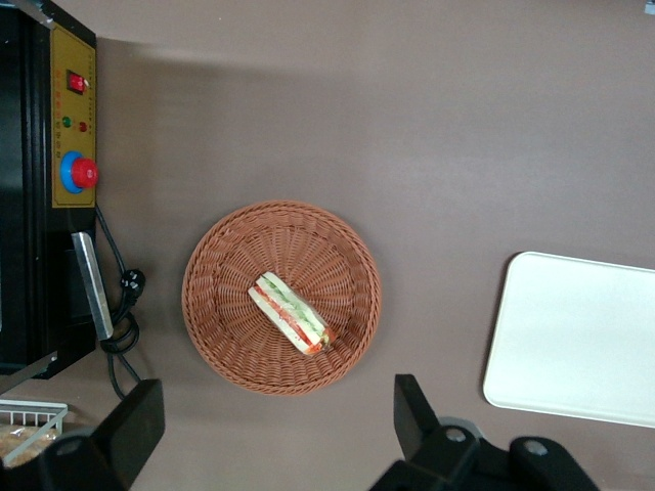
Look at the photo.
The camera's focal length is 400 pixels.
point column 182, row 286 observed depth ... 0.582 meters
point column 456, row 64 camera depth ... 0.607 meters
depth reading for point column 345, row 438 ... 0.671 meters
